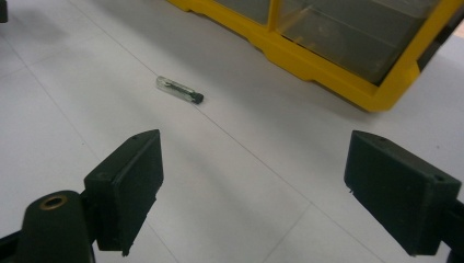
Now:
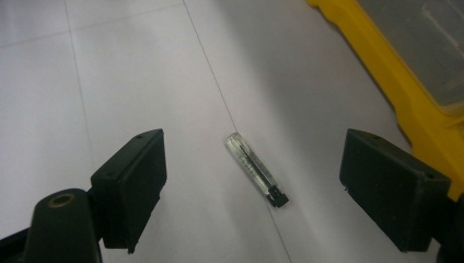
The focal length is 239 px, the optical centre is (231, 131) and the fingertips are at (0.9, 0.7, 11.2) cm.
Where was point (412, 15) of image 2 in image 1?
out of view
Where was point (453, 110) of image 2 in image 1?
[267, 23]
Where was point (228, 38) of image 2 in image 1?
[140, 40]
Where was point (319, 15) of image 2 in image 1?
[193, 15]
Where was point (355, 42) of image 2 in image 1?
[215, 17]
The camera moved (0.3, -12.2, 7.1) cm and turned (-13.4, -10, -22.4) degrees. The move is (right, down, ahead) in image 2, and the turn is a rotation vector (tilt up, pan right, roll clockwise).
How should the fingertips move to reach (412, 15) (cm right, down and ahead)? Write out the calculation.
In image 1: out of view, so can't triangulate
Depth ≈ 13.8 cm
Right of the camera = (x - centre x) × depth / focal length = (412 - 231) × 13.8 / 239 = 10.5 cm
Down from the camera = (y - centre y) × depth / focal length = (15 - 131) × 13.8 / 239 = -6.7 cm
From the fingertips = (right, down, depth) - fingertips = (10.5, -6.7, 13.8) - (0.9, 0.7, 11.2) = (9.6, -7.4, 2.6) cm
Between the fingers? no
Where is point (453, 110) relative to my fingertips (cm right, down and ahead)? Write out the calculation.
In image 1: (267, 23)
Lens distortion: small
Without the rotation = (267, 23) rotated by (13.4, 10, 22.4) degrees = (379, -25)
Disparity in y = -25 - 110 = -135 px
Pixels from centre = -25 - 131 = -156 px
Depth = (focal length × move down - pixels from centre × move ahead) / disparity = (239 × (-12.2) - (-156) × 7.1) / (-135) = (-2915.8 - (-1107.6)) / (-135) = -1808.2 / (-135) = 13.4 cm
Right of the camera ≈ 12.6 cm
Down from the camera ≈ -1.2 cm
From the fingertips = (right, down, depth) - fingertips = (12.6, -1.2, 13.4) - (0.9, 0.7, 11.2) = (11.7, -1.9, 2.2) cm
Between the fingers? no
